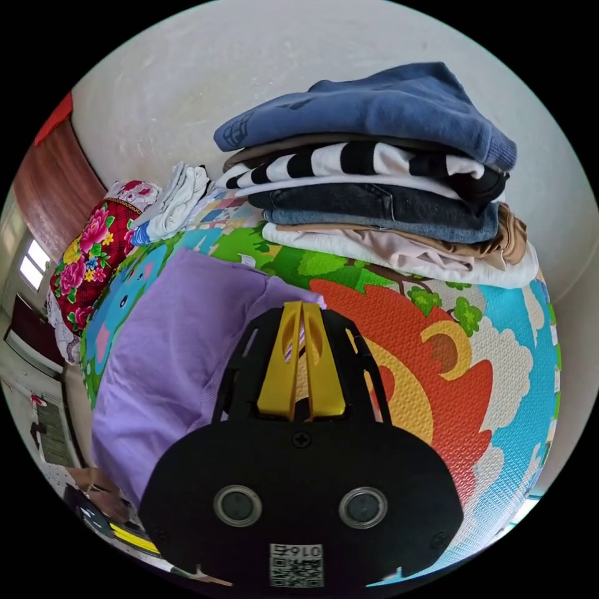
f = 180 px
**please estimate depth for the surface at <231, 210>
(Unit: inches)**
23.5 inches

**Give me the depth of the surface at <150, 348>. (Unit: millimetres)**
321 millimetres

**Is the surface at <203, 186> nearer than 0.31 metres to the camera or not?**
Nope

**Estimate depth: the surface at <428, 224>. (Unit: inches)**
7.7 inches

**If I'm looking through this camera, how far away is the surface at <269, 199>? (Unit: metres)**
0.294 metres

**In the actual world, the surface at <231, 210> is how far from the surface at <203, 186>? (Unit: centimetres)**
24.3 centimetres

